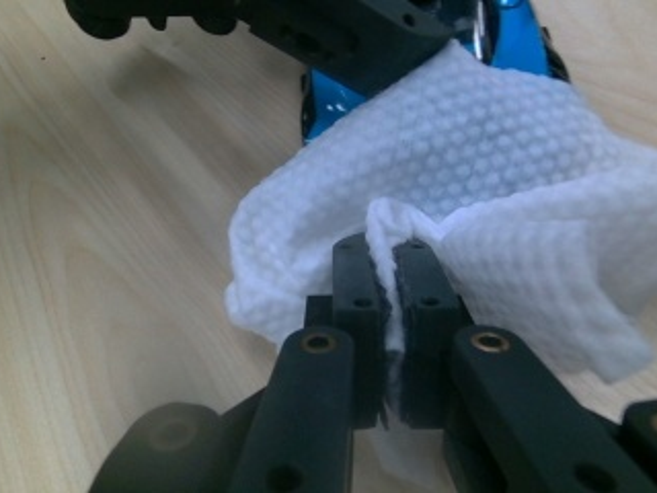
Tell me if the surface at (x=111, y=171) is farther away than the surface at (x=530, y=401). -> yes
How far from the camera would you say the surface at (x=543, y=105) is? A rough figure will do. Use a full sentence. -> Along the camera's viewing axis, the surface at (x=543, y=105) is 3 in out.
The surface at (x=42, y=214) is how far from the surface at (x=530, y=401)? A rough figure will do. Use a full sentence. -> The Euclidean distance from the surface at (x=530, y=401) to the surface at (x=42, y=214) measures 7 in.
